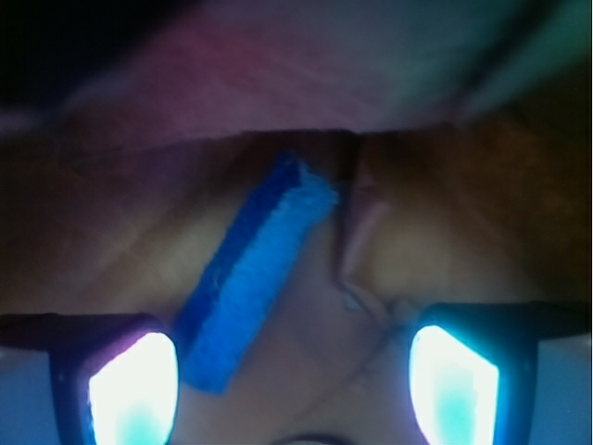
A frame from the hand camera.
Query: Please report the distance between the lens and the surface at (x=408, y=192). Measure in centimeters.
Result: about 10.6 cm
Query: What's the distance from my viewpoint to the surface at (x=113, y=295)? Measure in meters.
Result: about 0.097 m
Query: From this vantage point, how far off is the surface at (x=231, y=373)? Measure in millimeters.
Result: about 81 mm
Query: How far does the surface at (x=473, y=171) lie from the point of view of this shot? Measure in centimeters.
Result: about 10.3 cm
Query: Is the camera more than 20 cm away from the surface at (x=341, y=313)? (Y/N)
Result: N
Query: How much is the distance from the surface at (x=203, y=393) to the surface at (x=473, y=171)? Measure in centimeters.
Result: about 11.9 cm
